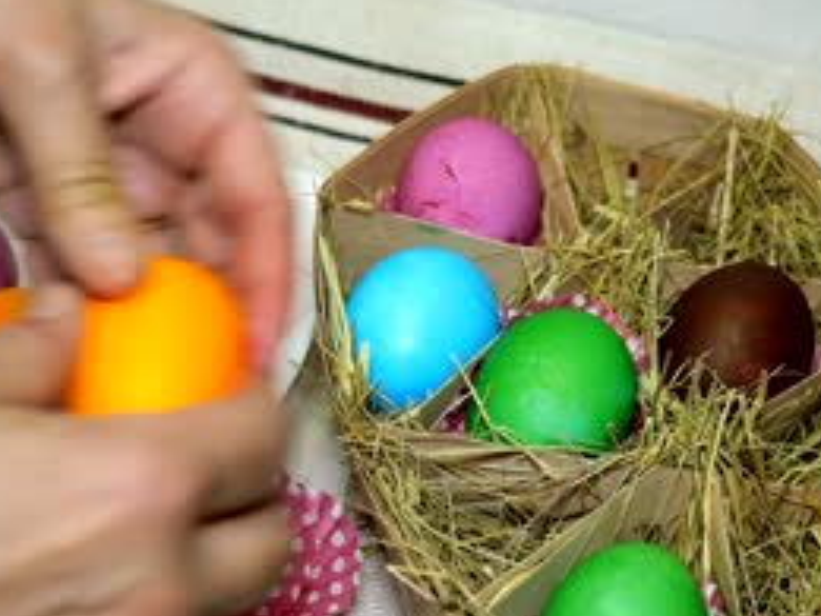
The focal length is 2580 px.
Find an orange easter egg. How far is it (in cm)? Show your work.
Pixel: (162, 345)
Endpoints: (67, 390), (238, 308)
Size in the image = √((238 - 67)² + (390 - 308)²) = 190 px
Actual size ≈ 4.9 cm
Distance = focal length × actual size / size in the image = 2580 × 4.9 / 190 = 66.5 cm
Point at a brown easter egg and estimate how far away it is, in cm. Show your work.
Pixel: (740, 330)
Endpoints: (661, 336), (813, 323)
Size in the image = √((813 - 661)² + (336 - 323)²) = 153 px
Actual size ≈ 4.8 cm
Distance = focal length × actual size / size in the image = 2580 × 4.8 / 153 = 80.9 cm
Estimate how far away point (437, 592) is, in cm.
75.5
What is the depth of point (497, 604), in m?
0.762
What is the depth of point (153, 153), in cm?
75.3
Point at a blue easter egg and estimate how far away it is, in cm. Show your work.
Pixel: (421, 320)
Endpoints: (374, 405), (462, 257)
Size in the image = √((462 - 374)² + (405 - 257)²) = 172 px
Actual size ≈ 5.4 cm
Distance = focal length × actual size / size in the image = 2580 × 5.4 / 172 = 81.0 cm
